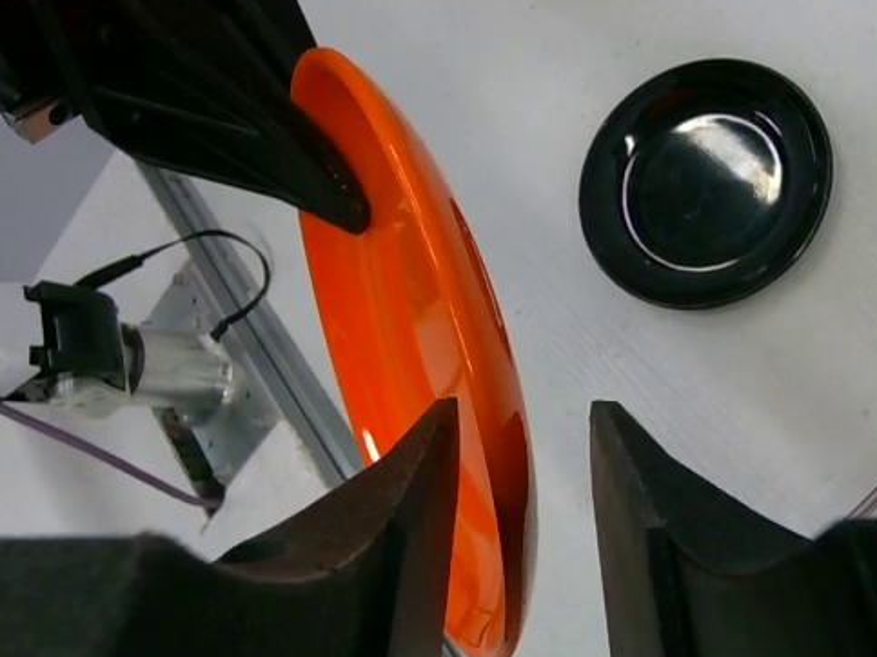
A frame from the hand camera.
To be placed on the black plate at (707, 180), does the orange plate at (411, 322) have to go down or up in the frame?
up

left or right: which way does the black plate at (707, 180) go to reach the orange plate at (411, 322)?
left

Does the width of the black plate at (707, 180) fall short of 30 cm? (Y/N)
Y

